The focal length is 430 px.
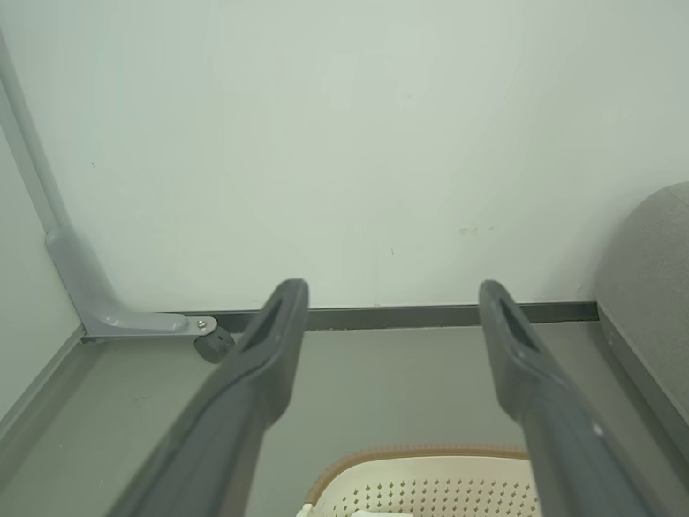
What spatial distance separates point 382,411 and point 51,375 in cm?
50.4

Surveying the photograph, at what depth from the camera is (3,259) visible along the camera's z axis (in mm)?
599

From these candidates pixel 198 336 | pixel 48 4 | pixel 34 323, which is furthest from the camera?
pixel 198 336

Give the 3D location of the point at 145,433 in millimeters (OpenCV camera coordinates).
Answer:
(-292, 258, 645)

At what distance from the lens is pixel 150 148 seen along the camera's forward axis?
66.0cm

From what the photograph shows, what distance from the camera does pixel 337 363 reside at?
2.479 ft

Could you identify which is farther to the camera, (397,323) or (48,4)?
(397,323)

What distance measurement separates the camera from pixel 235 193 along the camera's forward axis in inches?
27.32

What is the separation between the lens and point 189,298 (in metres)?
0.80

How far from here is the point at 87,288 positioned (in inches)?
28.91

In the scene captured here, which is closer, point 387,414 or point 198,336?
point 387,414

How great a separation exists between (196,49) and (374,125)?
254 mm

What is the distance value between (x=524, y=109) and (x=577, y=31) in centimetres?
11.8

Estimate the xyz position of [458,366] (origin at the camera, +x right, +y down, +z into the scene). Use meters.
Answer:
(0.205, 0.192, 0.741)

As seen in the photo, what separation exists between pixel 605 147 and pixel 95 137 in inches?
30.18

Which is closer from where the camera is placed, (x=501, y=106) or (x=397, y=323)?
(x=501, y=106)

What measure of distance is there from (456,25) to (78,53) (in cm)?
49.8

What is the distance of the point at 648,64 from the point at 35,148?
89.1 centimetres

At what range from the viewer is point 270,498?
0.55m

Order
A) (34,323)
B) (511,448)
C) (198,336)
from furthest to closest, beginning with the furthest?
1. (198,336)
2. (34,323)
3. (511,448)

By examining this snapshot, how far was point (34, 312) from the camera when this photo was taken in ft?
2.13

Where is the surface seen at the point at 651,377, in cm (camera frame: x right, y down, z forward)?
(44.3, 17.2, 56.2)

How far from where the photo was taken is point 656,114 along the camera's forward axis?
2.004 ft
